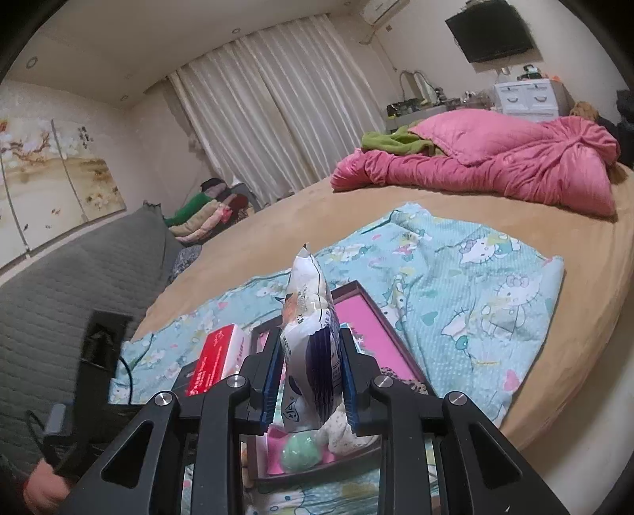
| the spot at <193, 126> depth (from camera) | 228 centimetres. |
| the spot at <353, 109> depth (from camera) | 261 centimetres. |
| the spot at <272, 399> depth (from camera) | 8 centimetres. |
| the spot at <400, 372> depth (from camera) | 28 centimetres. |
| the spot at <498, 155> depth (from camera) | 49 centimetres. |
